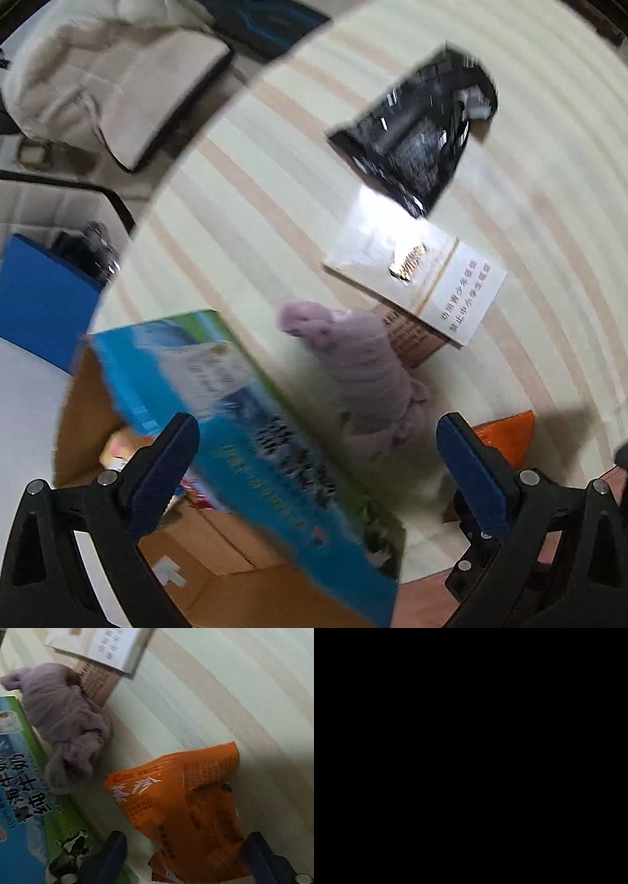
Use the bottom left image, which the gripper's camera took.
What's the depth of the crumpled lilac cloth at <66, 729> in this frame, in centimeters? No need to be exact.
13
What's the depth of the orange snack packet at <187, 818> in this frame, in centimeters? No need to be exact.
10
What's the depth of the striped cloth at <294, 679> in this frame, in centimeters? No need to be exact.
9
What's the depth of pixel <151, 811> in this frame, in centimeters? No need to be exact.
10
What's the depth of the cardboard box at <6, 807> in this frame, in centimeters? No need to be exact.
12
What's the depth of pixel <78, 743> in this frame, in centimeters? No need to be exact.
13
